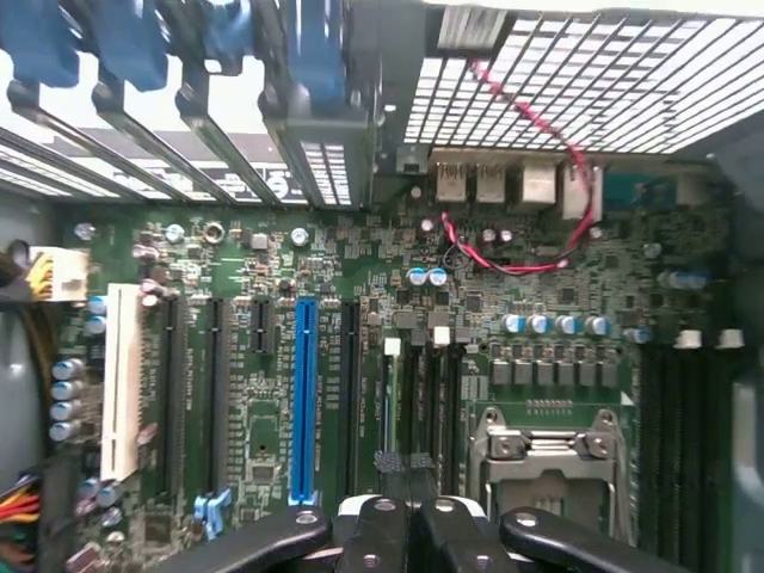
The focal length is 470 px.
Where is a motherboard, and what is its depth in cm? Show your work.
Pixel: (299, 352)
Opposite edges: (61, 391), (640, 361)
Apparent size = sqrt((640 - 61)^2 + (391 - 361)^2) = 580 px
Real size ≈ 27.0 cm
Distance from the camera = focal length * real size / apparent size = 470 * 27.0 / 580 = 21.9 cm
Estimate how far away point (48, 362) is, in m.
0.21
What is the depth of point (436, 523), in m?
0.09
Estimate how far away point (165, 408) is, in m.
0.21
